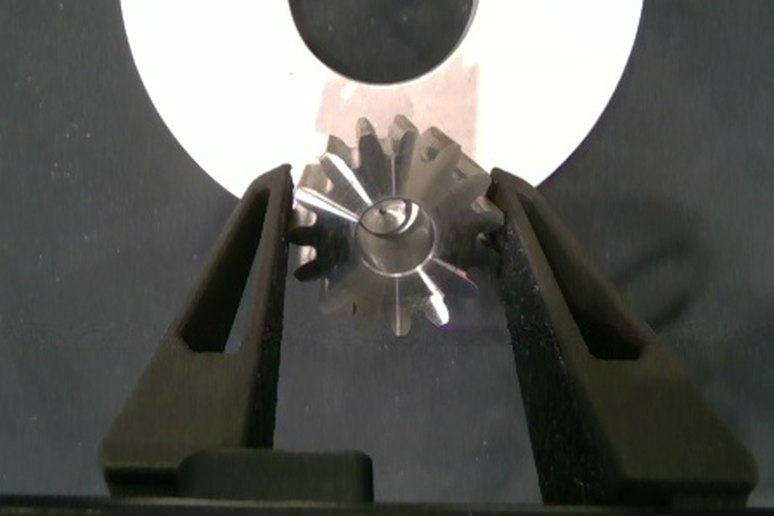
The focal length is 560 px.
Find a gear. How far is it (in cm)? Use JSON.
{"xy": [397, 219], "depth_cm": 10.9}
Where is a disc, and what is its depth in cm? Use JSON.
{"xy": [250, 101], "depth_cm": 15.3}
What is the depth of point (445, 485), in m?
0.191
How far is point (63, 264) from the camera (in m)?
0.168
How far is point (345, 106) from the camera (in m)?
0.154
